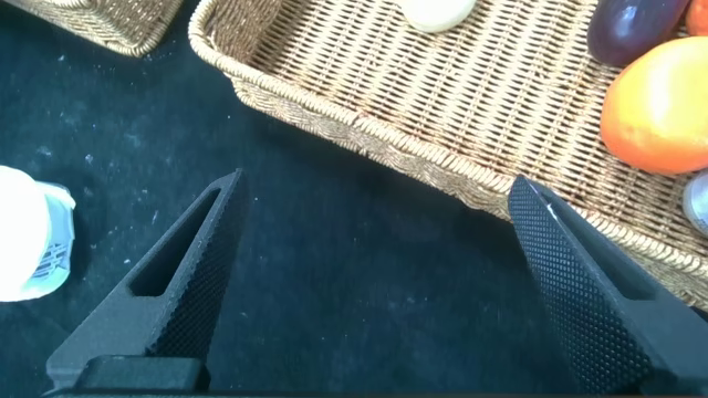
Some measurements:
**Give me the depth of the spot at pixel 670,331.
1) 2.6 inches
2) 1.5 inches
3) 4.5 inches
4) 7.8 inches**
1)

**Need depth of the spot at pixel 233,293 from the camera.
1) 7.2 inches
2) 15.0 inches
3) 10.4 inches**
3)

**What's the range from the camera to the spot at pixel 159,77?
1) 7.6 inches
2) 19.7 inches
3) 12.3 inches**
3)

